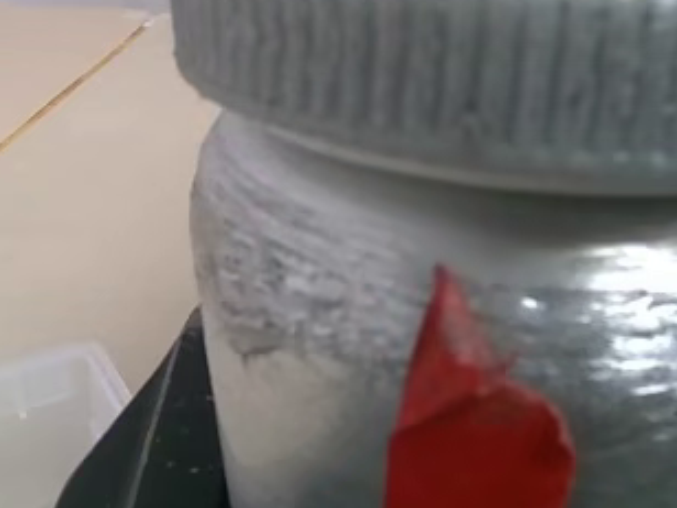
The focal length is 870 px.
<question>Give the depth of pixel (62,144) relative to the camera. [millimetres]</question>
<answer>449 mm</answer>
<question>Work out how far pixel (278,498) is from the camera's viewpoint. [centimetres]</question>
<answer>5.8 cm</answer>
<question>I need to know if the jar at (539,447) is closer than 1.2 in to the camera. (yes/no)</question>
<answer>No</answer>
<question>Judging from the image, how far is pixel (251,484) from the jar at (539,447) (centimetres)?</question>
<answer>2.0 cm</answer>
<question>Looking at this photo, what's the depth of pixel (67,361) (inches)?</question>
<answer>9.3 in</answer>
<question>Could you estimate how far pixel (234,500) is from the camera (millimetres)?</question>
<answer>63 mm</answer>
